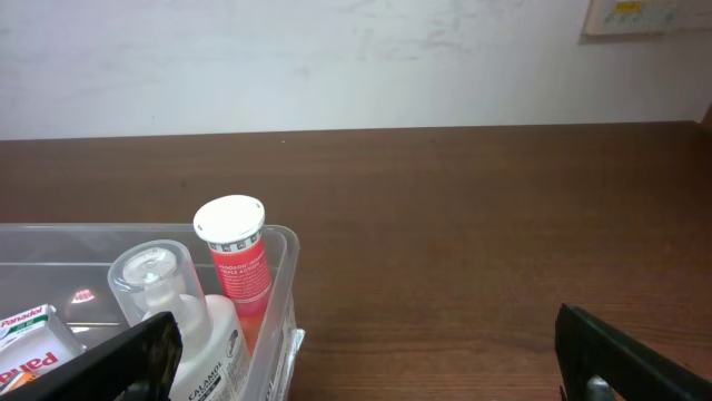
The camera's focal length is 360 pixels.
Estimate depth: the point at (414, 294). Answer in millimeters. Roughly is fine. Digits only.
314
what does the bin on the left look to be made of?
Clear plastic
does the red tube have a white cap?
Yes, it does
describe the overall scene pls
A clear bin on the left of a dark brown wood-look surface holds a few small items, including a white bottle, a red tube and a small box. Behind it is a pale wall with part of a switch or socket panel at the top right. Two black gripper fingers show at the bottom, and the right side of the surface is mostly empty.
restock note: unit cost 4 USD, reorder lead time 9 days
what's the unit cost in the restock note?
4 USD
